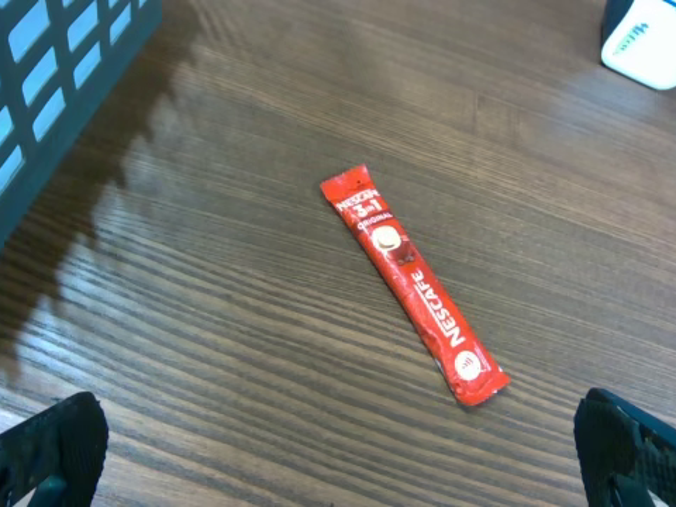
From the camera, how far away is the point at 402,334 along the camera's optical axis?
0.846ft

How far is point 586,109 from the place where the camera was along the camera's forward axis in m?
0.408

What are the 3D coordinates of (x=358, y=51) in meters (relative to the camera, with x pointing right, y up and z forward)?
(0.017, 0.163, 0.368)

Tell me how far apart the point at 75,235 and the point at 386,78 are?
9.84 inches

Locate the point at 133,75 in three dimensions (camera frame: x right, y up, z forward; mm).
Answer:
(-134, 117, 300)

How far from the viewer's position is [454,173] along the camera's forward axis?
12.94 inches

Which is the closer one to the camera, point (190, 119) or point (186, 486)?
point (186, 486)

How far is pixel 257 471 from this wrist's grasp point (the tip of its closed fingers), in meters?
0.136

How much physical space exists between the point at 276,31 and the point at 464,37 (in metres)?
0.175

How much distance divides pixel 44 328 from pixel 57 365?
0.019m

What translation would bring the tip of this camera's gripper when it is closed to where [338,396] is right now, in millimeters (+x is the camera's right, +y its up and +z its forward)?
(0, -39, 138)

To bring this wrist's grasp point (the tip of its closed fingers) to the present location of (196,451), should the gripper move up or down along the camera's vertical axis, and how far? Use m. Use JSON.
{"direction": "down", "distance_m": 0.056}

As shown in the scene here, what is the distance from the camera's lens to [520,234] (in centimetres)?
31.6

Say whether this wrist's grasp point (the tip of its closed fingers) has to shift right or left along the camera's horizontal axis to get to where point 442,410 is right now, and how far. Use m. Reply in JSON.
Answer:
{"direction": "right", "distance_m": 0.056}

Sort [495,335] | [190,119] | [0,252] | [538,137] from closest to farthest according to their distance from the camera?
1. [0,252]
2. [495,335]
3. [190,119]
4. [538,137]

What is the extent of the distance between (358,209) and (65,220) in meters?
0.161

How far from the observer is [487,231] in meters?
0.310

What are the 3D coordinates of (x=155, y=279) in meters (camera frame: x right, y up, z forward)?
(-0.095, -0.014, 0.239)

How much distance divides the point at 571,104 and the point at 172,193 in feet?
1.149

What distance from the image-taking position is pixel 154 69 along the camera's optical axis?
1.005 ft

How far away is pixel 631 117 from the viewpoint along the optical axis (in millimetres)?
420

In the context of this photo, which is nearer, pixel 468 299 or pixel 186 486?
pixel 186 486

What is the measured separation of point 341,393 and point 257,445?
48mm

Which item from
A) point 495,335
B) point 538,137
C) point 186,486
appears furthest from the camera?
point 538,137

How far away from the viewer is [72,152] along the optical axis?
0.262 meters

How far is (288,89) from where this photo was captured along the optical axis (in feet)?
1.078
